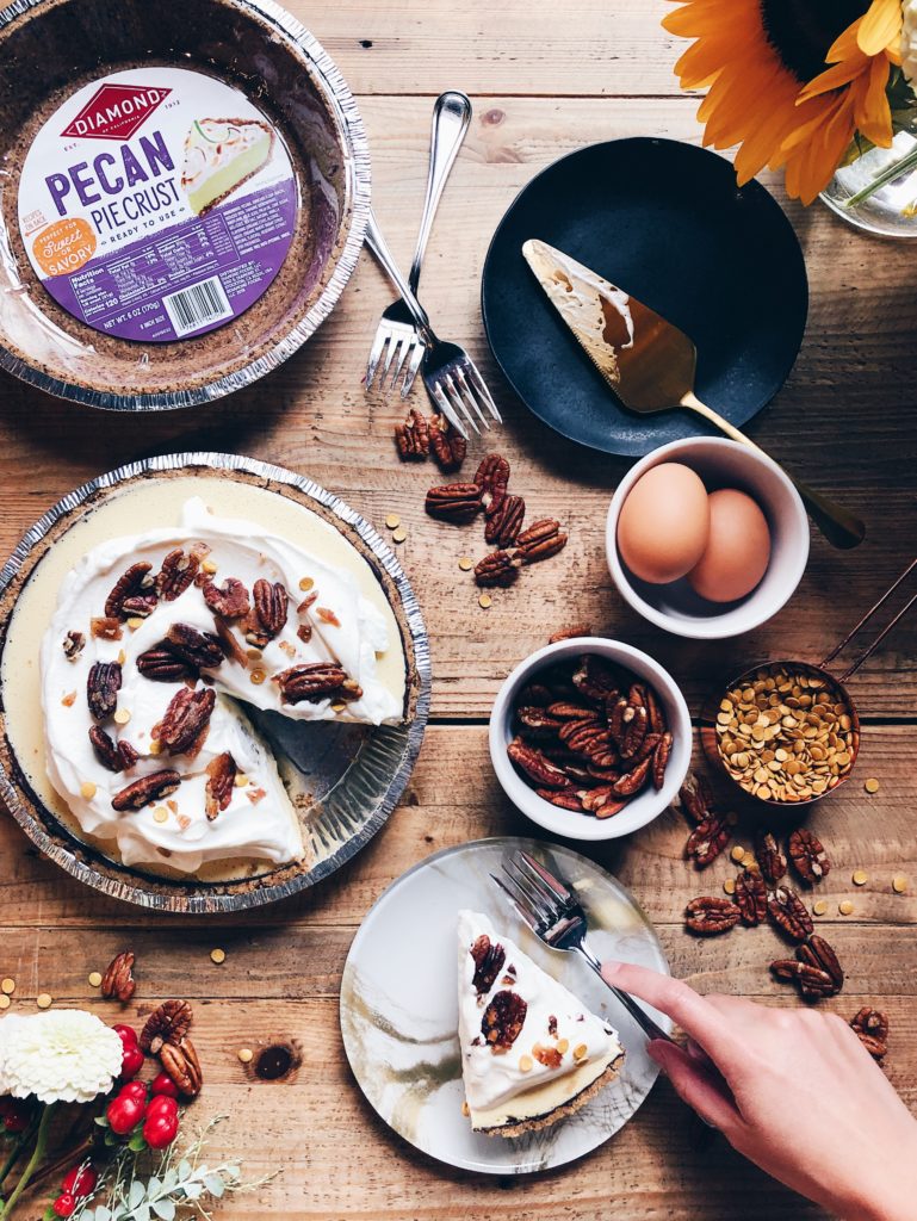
So how far away from us is the black ceramic plate at pixel 664,267 in this picture? [cm] Answer: 82.1 cm
Work out how far the white marbled plate at pixel 426,1005 is from the camera's viewpoint. [cm] Answer: 82.3 cm
I'd like the distance from the camera to the gold pie server at pixel 652,364. [cm] Answer: 81.2 cm
What distance is the whole cream pie at pixel 194,685 from the camera at? [cm] Answer: 77.7 cm
From where this photo was taken, how far away is the surface at 80,832? [cm] Answer: 79.3 cm
What distance separates the gold pie server at pixel 652,364 from the whole cream pie at pixel 194,685? [cm] Answer: 30.1 cm
